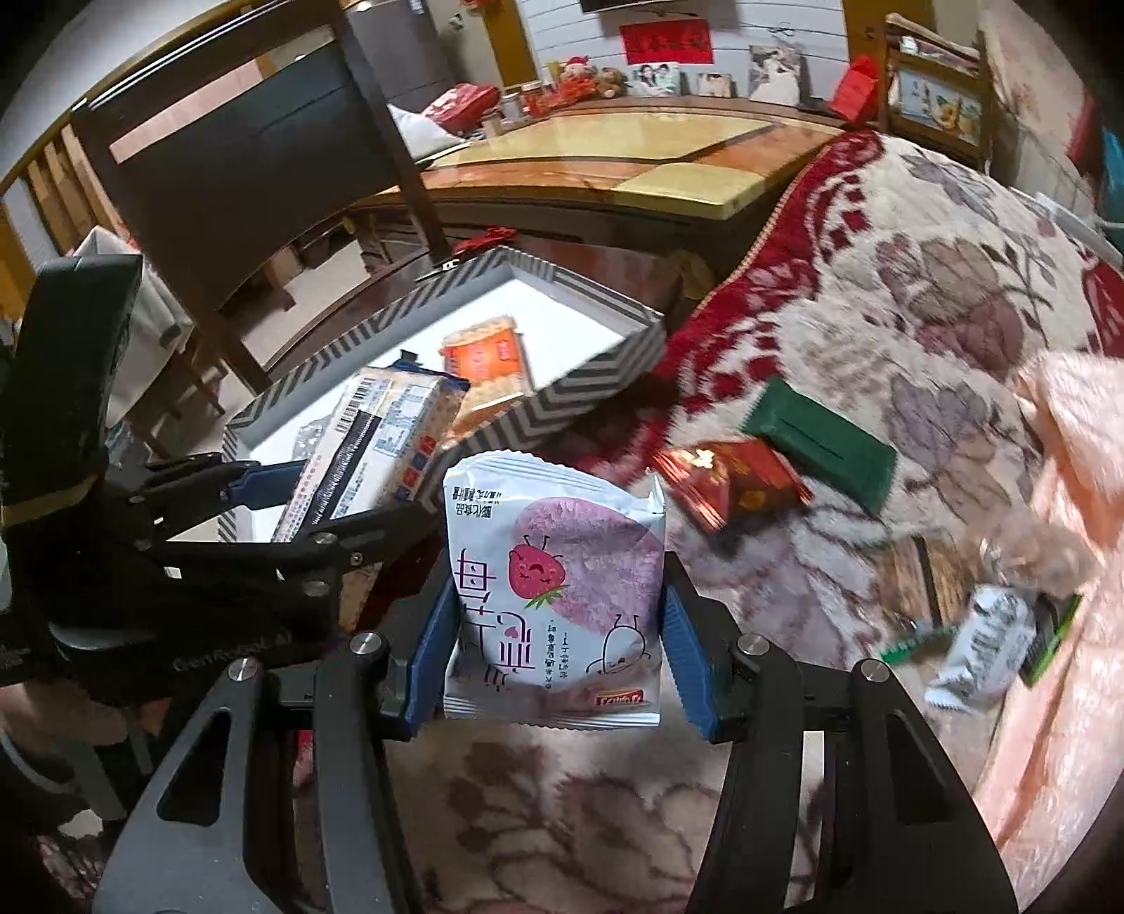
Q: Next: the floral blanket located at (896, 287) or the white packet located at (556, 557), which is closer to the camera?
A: The white packet.
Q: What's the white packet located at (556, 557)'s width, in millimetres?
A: Roughly 51 millimetres.
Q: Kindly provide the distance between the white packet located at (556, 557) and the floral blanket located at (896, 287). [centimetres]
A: Roughly 40.8 centimetres.
